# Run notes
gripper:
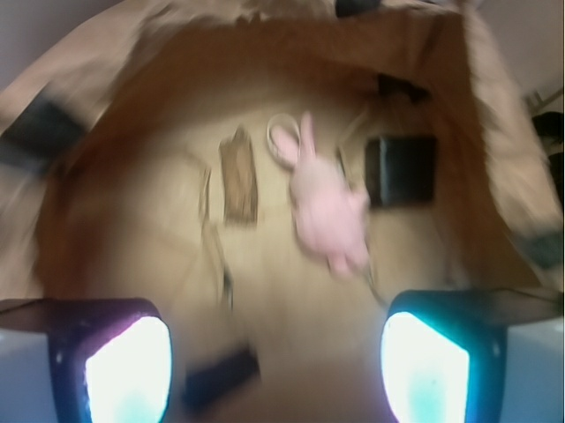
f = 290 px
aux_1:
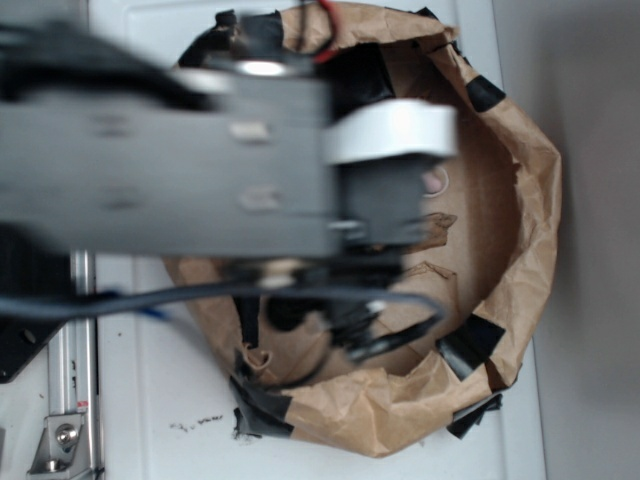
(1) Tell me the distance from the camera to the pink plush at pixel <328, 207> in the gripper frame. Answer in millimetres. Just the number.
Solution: 174
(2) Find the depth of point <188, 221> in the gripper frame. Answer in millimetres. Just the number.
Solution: 194
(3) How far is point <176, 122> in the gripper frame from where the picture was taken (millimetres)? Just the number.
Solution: 197
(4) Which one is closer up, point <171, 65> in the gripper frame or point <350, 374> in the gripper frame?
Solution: point <171, 65> in the gripper frame
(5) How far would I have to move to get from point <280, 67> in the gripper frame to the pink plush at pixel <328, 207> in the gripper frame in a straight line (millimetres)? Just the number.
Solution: 97
